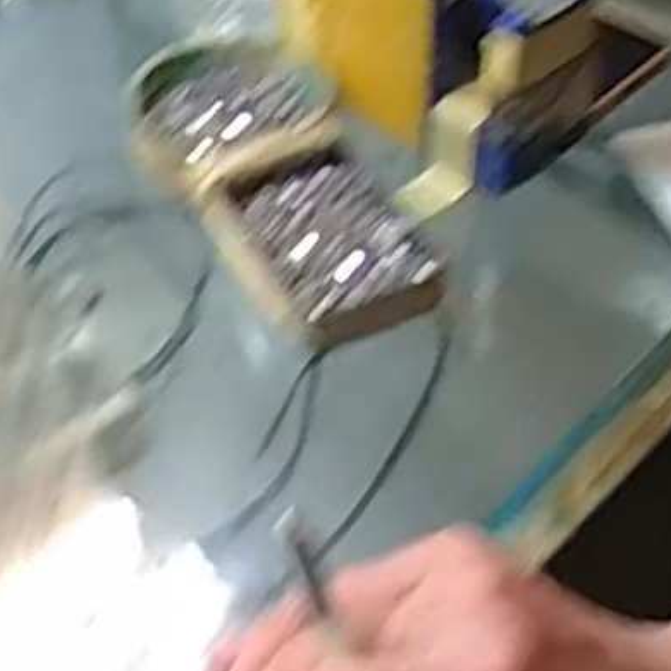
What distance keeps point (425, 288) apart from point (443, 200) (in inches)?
2.39

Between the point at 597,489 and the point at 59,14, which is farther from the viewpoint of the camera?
the point at 59,14

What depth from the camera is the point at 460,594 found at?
12.17 inches

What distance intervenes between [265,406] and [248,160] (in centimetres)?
18.4

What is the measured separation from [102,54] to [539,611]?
2.552 feet

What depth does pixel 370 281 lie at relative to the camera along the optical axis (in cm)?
45.7

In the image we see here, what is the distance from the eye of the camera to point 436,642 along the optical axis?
11.66 inches

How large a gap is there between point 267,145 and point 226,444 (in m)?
0.196

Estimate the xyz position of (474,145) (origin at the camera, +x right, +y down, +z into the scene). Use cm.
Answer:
(5.3, -7.3, 48.9)

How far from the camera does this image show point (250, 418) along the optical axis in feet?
2.119

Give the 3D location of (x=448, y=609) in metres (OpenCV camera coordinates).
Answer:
(0.026, 0.064, 0.305)

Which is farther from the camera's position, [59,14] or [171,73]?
[59,14]

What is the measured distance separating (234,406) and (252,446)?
0.022 m

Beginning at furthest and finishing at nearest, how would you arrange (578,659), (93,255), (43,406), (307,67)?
(93,255), (43,406), (307,67), (578,659)

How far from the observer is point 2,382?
0.603 metres

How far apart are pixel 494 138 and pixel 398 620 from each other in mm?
222

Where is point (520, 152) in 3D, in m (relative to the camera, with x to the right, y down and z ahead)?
(0.070, -0.069, 0.479)

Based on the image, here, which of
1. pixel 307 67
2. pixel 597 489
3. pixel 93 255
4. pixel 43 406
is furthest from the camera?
pixel 93 255

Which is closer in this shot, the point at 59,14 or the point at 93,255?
the point at 93,255

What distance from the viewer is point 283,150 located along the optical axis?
1.629ft

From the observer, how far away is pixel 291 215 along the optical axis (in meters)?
0.483

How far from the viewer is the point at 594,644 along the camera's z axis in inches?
12.61

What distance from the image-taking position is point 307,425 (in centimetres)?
65.5
